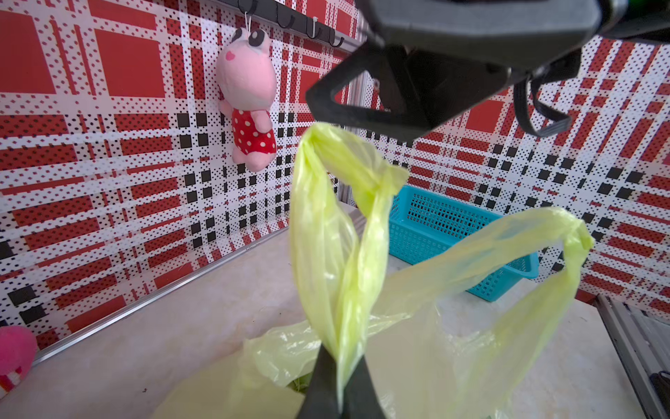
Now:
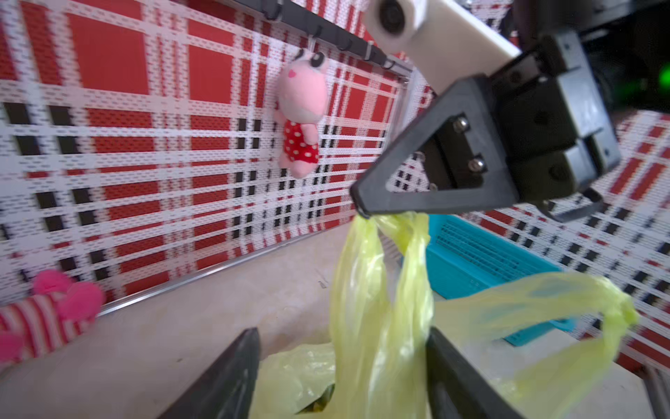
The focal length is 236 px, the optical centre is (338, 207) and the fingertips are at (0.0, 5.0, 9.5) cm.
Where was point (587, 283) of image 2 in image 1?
[545, 216]
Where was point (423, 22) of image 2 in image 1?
out of view
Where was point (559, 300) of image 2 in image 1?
[521, 238]
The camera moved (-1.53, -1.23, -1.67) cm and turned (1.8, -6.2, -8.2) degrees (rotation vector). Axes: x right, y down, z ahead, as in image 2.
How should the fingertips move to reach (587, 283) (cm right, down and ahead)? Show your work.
Same point in image 1: (545, 216)
Lens distortion: small, but non-square pixels can throw off triangulation
Depth by eye: about 12.8 cm
Right of the camera: about 13.6 cm
Down from the camera: about 3.9 cm
From the fingertips = (right, down, depth) - fingertips = (13.6, 3.9, 12.8) - (0.0, 5.0, 9.5) = (13.6, -1.1, 3.3) cm
Between the fingers? no
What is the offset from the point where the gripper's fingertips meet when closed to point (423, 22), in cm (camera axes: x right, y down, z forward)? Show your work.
Same point in image 1: out of view, so can't triangulate
Depth by eye: about 14.1 cm
Right of the camera: about 5.1 cm
Down from the camera: about -10.4 cm
From the fingertips = (right, down, depth) - fingertips = (5.1, -10.4, 14.1) - (0.0, 5.0, 9.5) = (5.1, -15.4, 4.6) cm
Between the fingers? no
